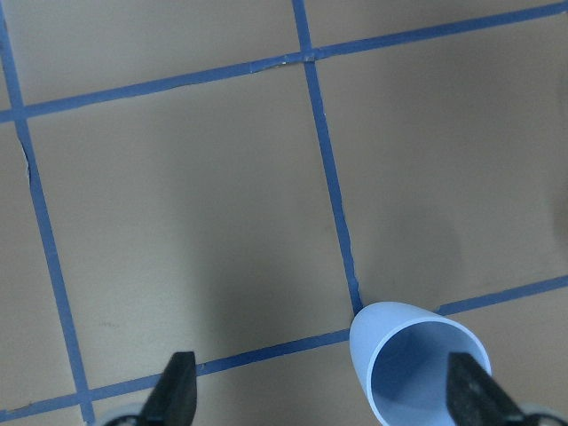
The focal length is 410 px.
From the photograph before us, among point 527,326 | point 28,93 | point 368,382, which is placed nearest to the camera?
point 368,382

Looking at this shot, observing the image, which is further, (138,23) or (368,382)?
(138,23)

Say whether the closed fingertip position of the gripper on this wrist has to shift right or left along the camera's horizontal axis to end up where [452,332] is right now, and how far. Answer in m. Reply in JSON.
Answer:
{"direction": "right", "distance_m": 0.101}

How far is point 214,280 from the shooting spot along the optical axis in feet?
1.141

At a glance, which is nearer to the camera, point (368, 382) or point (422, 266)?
point (368, 382)

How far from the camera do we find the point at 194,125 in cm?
34.6

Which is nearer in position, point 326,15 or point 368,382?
point 368,382

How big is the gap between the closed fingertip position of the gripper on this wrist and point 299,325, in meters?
0.196

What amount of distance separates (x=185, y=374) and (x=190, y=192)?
9.07 inches

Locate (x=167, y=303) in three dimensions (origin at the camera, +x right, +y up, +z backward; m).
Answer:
(-0.100, -0.074, -0.346)

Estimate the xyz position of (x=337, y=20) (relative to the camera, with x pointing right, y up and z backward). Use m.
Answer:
(0.044, 0.166, -0.351)

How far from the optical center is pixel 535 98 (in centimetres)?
36.2

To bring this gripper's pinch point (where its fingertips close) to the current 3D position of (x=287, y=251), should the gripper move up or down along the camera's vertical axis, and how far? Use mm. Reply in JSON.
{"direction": "up", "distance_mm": 26}

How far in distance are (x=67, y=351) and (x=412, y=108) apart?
0.357 m

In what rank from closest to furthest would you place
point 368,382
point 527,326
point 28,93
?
point 368,382, point 28,93, point 527,326

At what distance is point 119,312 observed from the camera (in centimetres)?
34.4

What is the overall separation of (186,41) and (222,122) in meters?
0.073

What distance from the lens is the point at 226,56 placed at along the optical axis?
13.64 inches

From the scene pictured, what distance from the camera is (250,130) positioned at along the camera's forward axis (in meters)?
0.349

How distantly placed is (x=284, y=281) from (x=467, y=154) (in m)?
0.193

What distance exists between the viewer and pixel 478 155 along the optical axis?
0.359 metres

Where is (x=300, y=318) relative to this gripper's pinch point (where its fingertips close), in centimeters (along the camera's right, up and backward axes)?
(0.0, -3.1, -19.2)

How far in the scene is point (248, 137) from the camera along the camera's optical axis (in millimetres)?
349

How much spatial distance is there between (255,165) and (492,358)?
0.267 metres

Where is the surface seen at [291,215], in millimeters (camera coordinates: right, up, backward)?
(4, 0, -351)

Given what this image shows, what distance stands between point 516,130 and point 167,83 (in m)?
0.304

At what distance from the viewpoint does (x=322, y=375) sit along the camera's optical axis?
0.354 m
